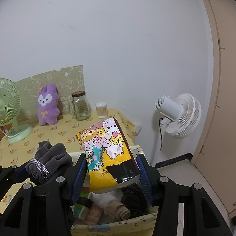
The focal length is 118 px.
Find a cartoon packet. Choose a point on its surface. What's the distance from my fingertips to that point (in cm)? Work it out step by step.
Where the fingertips would meet: pixel (113, 159), depth ≈ 12.9 cm
Cartoon packet: pixel (107, 148), depth ≈ 11.0 cm
Forward = object depth − fingertip depth = 11.0 − 12.9 = -1.9 cm
Right of the fingertips ≈ -0.6 cm
Down from the fingertips ≈ -1.6 cm
Total distance = √(forward² + right² + down²) = √((-1.9)² + (-0.6)² + (-1.6)²) = 2.6 cm
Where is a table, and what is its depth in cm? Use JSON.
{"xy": [23, 148], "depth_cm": 40.2}
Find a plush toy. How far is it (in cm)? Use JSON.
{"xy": [48, 105], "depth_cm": 54.3}
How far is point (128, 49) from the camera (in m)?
0.561
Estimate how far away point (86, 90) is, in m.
0.642
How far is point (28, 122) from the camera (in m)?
0.617
